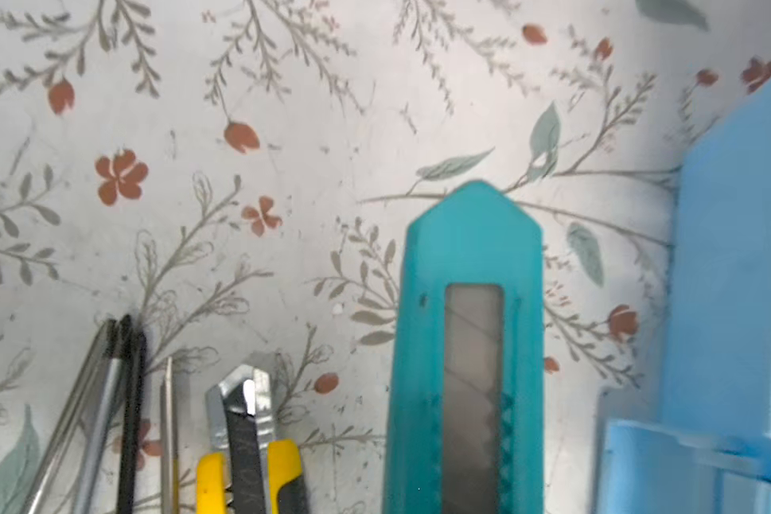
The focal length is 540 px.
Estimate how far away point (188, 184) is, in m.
0.176
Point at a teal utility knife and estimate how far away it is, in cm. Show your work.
Location: (465, 406)
Endpoints: (385, 477), (543, 477)
Size in pixels = 543 - 385 = 158 px
Real size ≈ 2.5 cm
Distance = focal length · real size / size in pixels = 540 · 2.5 / 158 = 8.5 cm
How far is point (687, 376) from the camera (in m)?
0.170
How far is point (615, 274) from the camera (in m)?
0.193
